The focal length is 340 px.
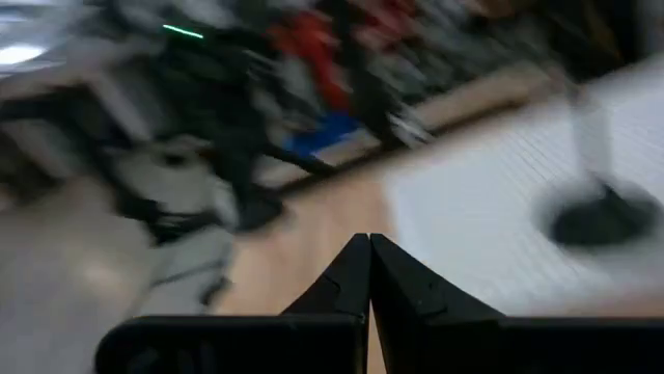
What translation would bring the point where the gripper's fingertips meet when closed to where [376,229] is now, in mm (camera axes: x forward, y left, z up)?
(435, -60, -46)

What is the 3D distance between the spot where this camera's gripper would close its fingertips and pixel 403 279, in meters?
0.037

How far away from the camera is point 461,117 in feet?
2.300

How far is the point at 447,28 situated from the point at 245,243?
1994 millimetres

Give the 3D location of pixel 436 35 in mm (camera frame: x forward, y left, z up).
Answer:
(2106, -652, 964)

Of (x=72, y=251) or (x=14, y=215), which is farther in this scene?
(x=14, y=215)

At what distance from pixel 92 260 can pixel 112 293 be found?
958 millimetres

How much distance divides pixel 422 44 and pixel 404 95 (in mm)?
332

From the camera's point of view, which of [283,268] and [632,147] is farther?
[283,268]

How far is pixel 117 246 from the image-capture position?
3173 mm

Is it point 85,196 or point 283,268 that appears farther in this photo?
point 85,196

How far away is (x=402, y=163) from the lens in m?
0.683

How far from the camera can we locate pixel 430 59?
2.177m

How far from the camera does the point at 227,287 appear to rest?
58.4cm

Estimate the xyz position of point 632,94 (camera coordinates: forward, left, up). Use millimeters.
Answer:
(325, -293, 93)

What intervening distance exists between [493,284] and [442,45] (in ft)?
7.311

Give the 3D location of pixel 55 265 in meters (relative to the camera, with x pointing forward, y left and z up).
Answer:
(3.323, 2.768, -0.760)

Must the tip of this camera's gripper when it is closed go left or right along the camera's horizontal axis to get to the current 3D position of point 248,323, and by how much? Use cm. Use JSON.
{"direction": "left", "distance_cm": 1.9}

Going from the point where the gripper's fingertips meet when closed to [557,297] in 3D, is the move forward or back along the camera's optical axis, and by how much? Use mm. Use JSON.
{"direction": "forward", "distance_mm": 91}

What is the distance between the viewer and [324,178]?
75.1cm

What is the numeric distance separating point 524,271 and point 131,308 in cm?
254.2

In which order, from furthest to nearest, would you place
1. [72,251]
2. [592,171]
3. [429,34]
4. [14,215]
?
[14,215] > [72,251] > [429,34] > [592,171]

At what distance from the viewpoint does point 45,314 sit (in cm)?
263.4

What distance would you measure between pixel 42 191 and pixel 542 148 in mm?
6043

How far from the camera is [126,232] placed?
3.403 metres

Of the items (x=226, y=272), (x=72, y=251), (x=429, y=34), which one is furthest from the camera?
(x=72, y=251)

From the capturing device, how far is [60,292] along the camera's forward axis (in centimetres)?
281.5
